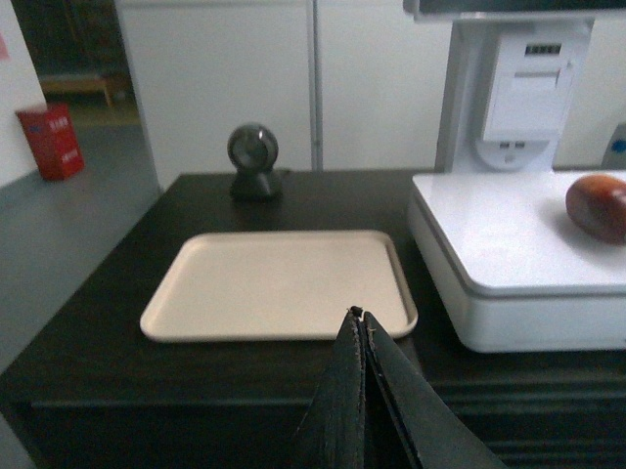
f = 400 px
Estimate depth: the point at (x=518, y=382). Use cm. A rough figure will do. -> About 36 cm from the camera.
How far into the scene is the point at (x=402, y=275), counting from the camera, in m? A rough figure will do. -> It's 0.49 m away.
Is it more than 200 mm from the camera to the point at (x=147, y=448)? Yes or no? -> yes
